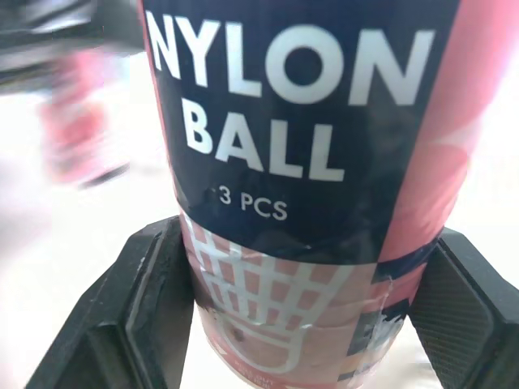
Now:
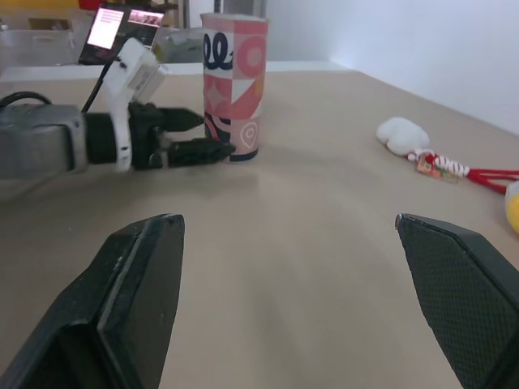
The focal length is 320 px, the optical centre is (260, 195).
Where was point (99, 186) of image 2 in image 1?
out of view
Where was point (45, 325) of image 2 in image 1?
on the gripper
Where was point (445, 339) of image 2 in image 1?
on the gripper
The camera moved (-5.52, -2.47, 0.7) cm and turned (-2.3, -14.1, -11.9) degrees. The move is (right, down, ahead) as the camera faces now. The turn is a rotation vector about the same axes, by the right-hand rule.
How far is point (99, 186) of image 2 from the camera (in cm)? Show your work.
In image 1: out of view, so can't triangulate
Depth by eye ≈ 31.4 cm
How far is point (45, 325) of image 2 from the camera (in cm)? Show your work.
In image 1: it moves with the camera, so can't triangulate
Depth by eye ≈ 5.4 cm
